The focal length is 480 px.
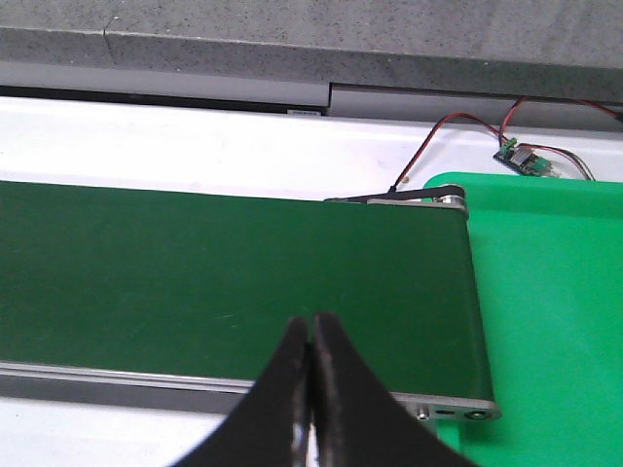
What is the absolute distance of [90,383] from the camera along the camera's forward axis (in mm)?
304

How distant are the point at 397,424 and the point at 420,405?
0.778 ft

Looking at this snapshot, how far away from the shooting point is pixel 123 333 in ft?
1.02

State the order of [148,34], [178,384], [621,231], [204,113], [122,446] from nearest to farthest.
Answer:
[178,384], [122,446], [621,231], [148,34], [204,113]

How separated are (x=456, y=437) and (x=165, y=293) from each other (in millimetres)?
211

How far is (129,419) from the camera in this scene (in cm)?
33.9

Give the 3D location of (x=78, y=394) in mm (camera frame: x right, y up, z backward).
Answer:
(-155, -116, -327)

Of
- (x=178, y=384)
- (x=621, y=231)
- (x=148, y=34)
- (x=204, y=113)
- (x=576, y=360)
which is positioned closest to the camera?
(x=178, y=384)

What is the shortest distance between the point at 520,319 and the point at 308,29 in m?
0.34

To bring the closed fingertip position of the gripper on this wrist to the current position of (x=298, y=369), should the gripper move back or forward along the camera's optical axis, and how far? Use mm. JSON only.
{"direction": "back", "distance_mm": 30}

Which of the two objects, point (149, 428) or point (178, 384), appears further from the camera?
point (149, 428)

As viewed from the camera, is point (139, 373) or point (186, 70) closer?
point (139, 373)

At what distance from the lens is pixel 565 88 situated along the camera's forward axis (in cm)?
47.2

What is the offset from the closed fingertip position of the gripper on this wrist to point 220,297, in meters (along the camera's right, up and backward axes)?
(-0.063, -0.019, -0.211)

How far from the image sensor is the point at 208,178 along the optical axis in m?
0.48

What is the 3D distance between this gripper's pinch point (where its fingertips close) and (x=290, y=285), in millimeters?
218

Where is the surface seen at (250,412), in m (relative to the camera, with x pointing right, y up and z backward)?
(-0.009, -0.029, -0.073)

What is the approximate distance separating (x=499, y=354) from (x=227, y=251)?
0.725 feet

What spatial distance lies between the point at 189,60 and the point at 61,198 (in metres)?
0.20

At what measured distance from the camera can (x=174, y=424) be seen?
0.34 metres

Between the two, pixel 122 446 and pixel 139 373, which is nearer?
pixel 139 373

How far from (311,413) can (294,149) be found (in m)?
0.44

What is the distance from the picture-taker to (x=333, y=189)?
1.564 feet

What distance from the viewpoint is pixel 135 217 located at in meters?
0.37

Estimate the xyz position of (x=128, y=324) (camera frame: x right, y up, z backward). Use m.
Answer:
(-0.117, -0.067, -0.314)

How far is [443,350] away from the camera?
0.999 feet

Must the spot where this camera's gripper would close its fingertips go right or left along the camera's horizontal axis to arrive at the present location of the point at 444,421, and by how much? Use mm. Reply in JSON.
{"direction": "right", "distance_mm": 84}
